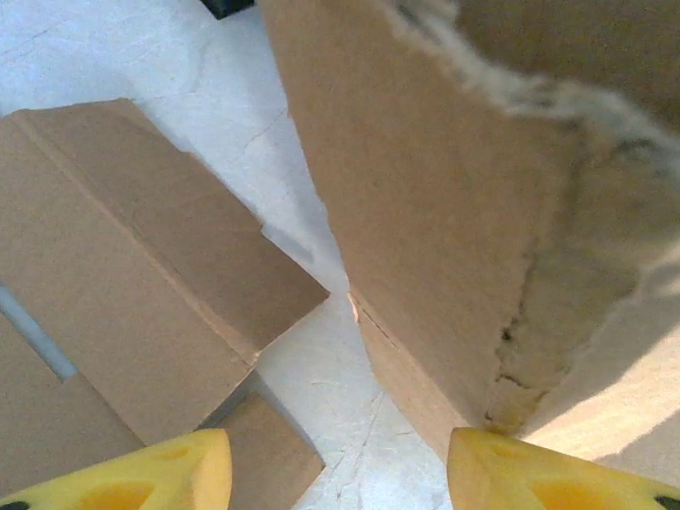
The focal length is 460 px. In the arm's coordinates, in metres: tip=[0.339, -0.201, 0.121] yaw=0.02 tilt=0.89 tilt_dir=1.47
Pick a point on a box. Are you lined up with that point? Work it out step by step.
Box: pixel (139, 263)
Spot straight below the gripper: (301, 473)
Offset right in the picture ≈ -0.070 m
Offset up in the picture ≈ 0.080 m
Picture right, in the arm's axes = (cos(yaw), sin(yaw)) = (cos(0.02), sin(0.02)) = (1.000, 0.020)
Picture up, in the arm's axes = (-sin(yaw), cos(yaw)) = (-0.020, 1.000)
Move = offset right * picture right + offset up * picture up = -0.070 * (1.000, 0.020) + 0.080 * (-0.020, 1.000) = (-0.072, 0.079) m
Target = tip + move = (0.339, -0.201) + (-0.072, 0.079) = (0.267, -0.122) m
Distance to move = sqrt((-0.072)^2 + 0.079^2) = 0.107 m
Lined up (within 0.02 m)? 0.107 >= 0.02, so no
